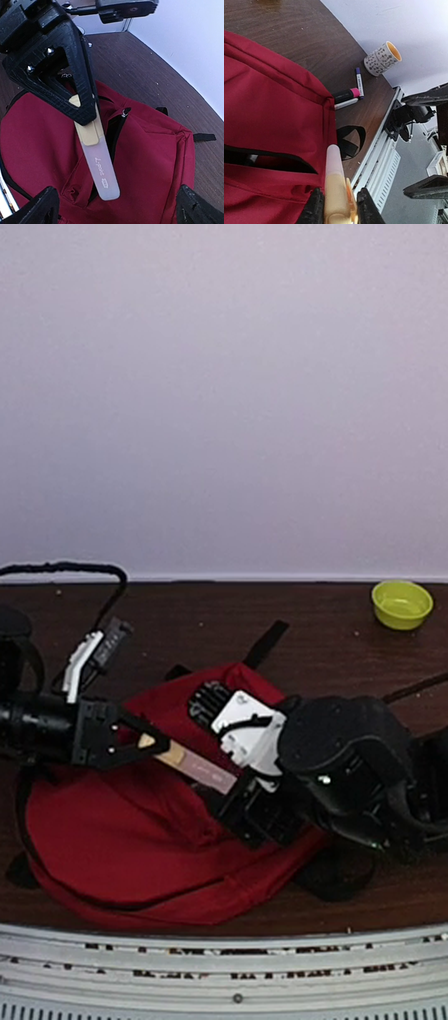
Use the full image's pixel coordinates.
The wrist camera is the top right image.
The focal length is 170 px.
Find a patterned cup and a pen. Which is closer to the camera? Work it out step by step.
Patterned cup: pixel (382, 59), depth ≈ 56.1 cm
Pen: pixel (336, 179), depth ≈ 10.2 cm
Comparison: 10.2 < 56.1
Answer: pen
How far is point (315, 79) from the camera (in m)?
0.332
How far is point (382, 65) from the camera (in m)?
0.574
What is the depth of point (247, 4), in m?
0.364
